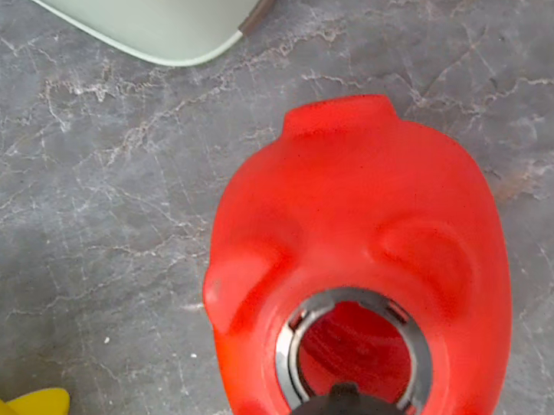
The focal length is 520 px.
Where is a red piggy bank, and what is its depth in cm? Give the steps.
Pixel: (356, 277)
Edge pixels: (203, 295), (511, 311)
Size in the image = √((511 − 203)² + (311 − 295)²) = 308 px
Real size ≈ 8.9 cm
Depth = focal length × real size ÷ size in the image = 520 × 8.9 ÷ 308 = 15.0 cm
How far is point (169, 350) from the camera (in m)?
0.252
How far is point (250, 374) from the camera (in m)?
0.150
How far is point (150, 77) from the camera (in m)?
0.268
